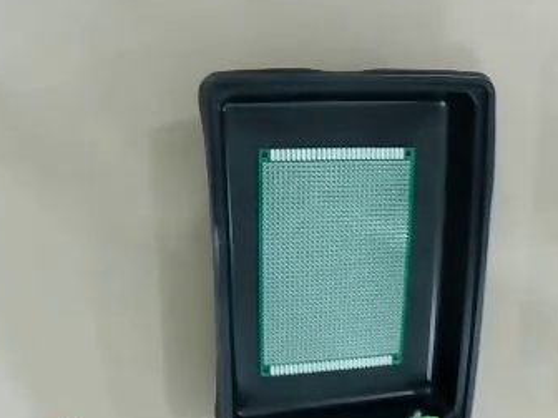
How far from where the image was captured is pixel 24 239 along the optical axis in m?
0.27

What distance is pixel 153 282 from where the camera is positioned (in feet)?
0.95

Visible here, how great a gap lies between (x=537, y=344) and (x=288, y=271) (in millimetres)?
171

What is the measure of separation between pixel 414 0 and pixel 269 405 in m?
0.23

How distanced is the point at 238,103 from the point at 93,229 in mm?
92

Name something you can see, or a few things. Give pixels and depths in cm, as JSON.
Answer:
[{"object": "BCB", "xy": [334, 261], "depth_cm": 30.5}]

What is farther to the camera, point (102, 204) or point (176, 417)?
point (176, 417)

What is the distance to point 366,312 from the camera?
0.32 m

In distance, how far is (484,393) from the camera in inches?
13.53

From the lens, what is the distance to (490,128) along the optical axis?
0.28 m

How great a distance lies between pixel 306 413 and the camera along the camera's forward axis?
31.1 centimetres

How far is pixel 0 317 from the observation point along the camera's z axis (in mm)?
277

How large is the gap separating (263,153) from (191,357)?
111 mm

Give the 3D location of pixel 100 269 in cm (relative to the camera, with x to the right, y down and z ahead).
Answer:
(-8.7, 2.9, 28.3)

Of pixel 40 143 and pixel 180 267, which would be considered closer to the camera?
pixel 40 143

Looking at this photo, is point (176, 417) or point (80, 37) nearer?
point (80, 37)

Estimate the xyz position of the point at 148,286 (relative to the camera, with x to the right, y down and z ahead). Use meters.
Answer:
(-0.064, 0.038, 0.289)

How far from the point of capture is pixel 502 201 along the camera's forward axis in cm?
31.8
